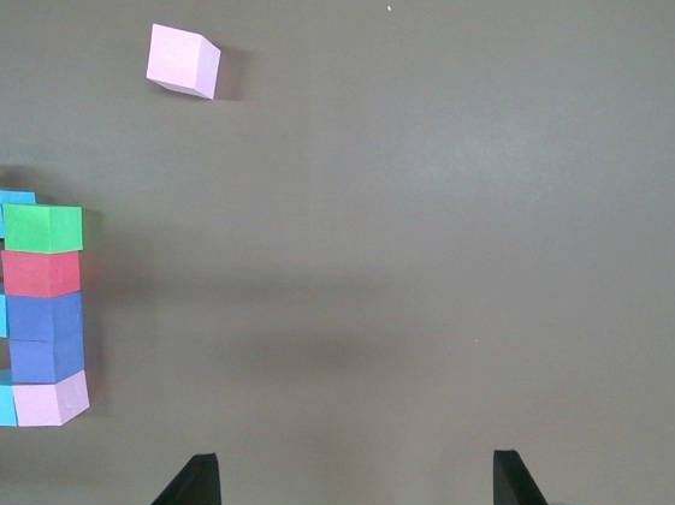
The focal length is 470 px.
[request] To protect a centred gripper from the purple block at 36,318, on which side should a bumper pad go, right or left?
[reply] left
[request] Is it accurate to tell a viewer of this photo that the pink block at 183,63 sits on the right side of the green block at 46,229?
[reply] yes
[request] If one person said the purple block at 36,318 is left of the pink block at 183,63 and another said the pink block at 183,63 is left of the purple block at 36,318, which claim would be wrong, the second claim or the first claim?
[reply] the second claim
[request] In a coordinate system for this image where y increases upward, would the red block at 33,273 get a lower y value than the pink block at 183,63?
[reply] yes
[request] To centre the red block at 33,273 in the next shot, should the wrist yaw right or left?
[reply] left
